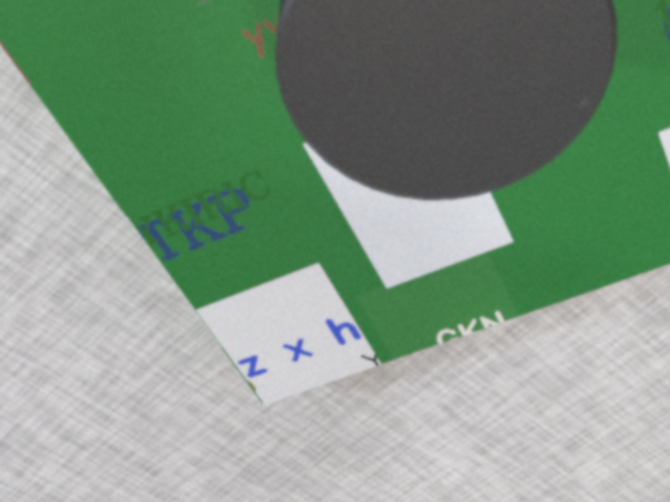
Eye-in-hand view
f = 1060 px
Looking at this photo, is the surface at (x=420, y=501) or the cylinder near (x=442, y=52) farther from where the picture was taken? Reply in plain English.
It's the surface at (x=420, y=501).
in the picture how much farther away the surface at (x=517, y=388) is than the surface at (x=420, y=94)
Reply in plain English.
The gap is 14.2 cm.
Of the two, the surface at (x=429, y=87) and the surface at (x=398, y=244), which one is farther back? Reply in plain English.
The surface at (x=398, y=244) is more distant.
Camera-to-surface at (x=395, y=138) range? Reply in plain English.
Estimated at 16.9 cm.
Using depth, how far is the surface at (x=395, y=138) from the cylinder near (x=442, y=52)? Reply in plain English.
That's roughly 1.6 cm.
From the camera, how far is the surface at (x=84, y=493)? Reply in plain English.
It's 33.5 cm away.
